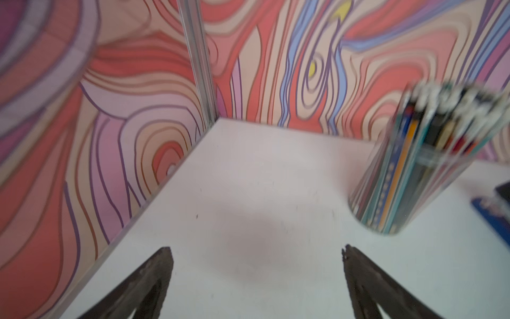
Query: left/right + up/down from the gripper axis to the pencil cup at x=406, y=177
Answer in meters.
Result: right: 0.170, down: 0.022
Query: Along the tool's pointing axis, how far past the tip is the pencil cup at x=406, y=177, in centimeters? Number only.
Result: 10.8
